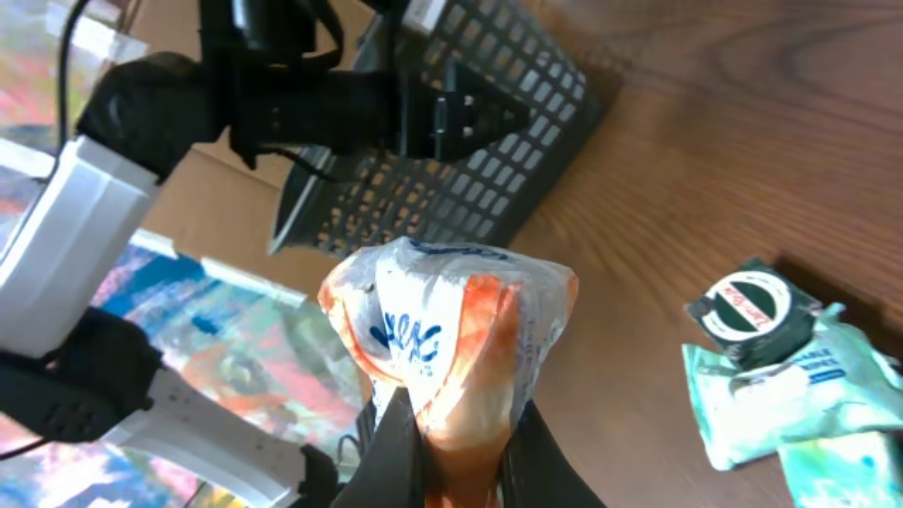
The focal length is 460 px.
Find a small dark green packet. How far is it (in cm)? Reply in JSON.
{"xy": [754, 312], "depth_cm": 30.6}
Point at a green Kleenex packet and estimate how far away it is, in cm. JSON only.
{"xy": [826, 394], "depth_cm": 25.2}
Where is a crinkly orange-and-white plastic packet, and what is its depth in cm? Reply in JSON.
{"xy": [449, 312], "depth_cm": 7.4}
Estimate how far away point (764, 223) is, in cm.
35.6
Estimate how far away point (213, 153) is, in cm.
86.6
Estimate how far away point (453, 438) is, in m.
0.068
